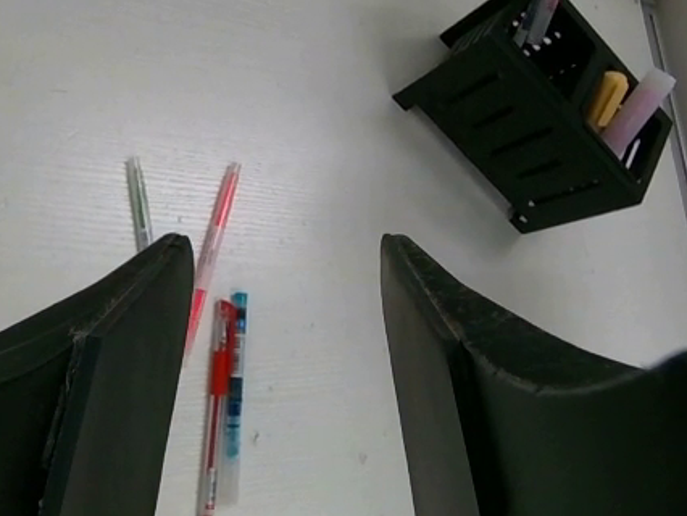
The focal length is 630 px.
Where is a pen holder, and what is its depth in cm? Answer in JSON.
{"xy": [510, 104], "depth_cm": 50.4}
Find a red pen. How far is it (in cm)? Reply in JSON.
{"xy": [224, 332], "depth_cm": 44.8}
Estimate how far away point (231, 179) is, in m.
0.482
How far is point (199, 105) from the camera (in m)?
0.489
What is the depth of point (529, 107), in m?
0.494
